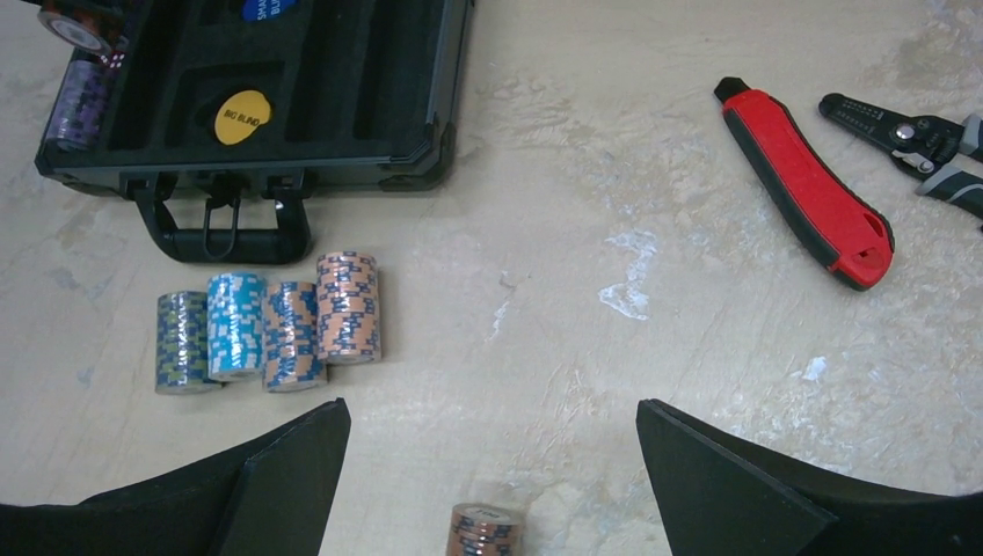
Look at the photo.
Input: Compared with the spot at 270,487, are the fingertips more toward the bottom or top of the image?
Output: Top
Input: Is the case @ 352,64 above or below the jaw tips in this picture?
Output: Above
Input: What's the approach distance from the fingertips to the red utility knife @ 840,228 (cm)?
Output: 14.3 centimeters
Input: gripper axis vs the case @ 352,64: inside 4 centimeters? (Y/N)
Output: N
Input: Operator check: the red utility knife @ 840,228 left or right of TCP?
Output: Right
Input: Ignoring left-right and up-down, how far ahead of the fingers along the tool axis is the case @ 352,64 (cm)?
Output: 27.7 centimeters
